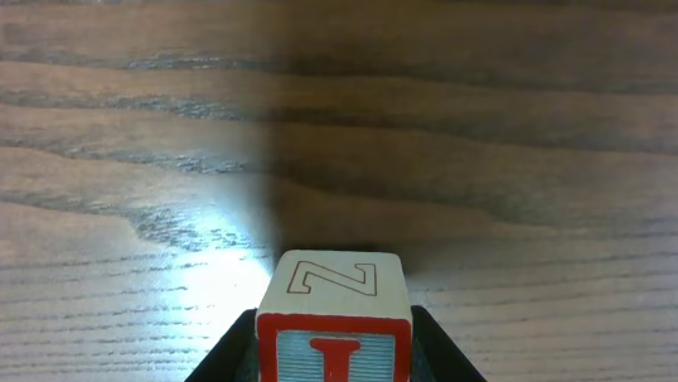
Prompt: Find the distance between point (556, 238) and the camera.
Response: Approximately 0.109 m.

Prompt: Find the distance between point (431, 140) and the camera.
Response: Approximately 0.101 m.

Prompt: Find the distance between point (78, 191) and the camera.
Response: Approximately 0.103 m.

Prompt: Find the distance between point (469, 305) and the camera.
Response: Approximately 0.114 m.

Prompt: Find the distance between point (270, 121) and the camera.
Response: Approximately 0.099 m.

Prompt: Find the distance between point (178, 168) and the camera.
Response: Approximately 0.102 m.

